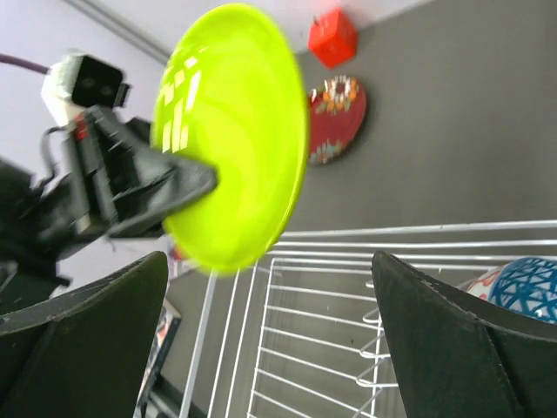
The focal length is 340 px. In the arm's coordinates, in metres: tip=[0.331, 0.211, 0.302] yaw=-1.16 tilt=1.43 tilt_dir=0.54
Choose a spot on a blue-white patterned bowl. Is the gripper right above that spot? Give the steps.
Blue-white patterned bowl: at (520, 286)
Where the gripper would land: (473, 335)
Error right in the image ≈ 0.062 m
Error up in the image ≈ 0.019 m
Image right, in the arm's axes = (cos(yaw), sin(yaw)) = (cos(-1.16), sin(-1.16)) = (0.399, -0.917)
Image up, in the arm's axes = (-sin(yaw), cos(yaw)) = (0.917, 0.399)
Move = error right * image right + error up * image up = 0.062 * (0.399, -0.917) + 0.019 * (0.917, 0.399) = (0.042, -0.049) m
Target = tip + move = (0.331, 0.211) + (0.042, -0.049) = (0.373, 0.162) m
Length of the move = sqrt(0.042^2 + (-0.049)^2) = 0.065 m
Lined up (within 0.02 m)? 0.065 >= 0.02, so no
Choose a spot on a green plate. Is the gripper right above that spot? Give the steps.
Green plate: at (231, 109)
Where the gripper would land: (473, 335)
Error right in the image ≈ -0.027 m
Error up in the image ≈ 0.103 m
Image right, in the arm's axes = (cos(yaw), sin(yaw)) = (cos(-1.16), sin(-1.16)) = (0.399, -0.917)
Image up, in the arm's axes = (-sin(yaw), cos(yaw)) = (0.917, 0.399)
Move = error right * image right + error up * image up = -0.027 * (0.399, -0.917) + 0.103 * (0.917, 0.399) = (0.084, 0.066) m
Target = tip + move = (0.331, 0.211) + (0.084, 0.066) = (0.415, 0.277) m
Length of the move = sqrt(0.084^2 + 0.066^2) = 0.107 m
Lined up (within 0.02 m)? 0.107 >= 0.02, so no
